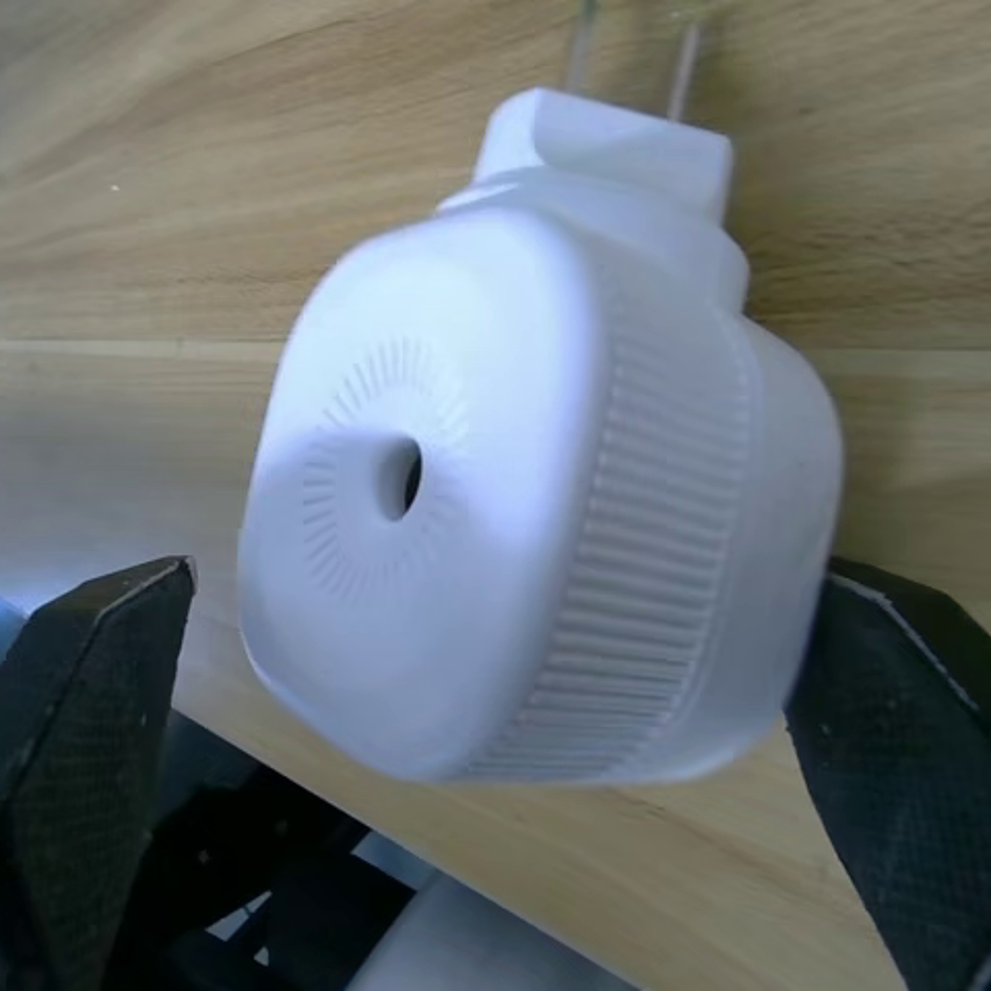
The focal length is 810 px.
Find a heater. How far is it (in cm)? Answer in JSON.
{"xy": [566, 517], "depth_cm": 7.1}
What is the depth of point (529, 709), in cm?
7.5
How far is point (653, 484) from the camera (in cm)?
7.3
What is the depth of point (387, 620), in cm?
8.4
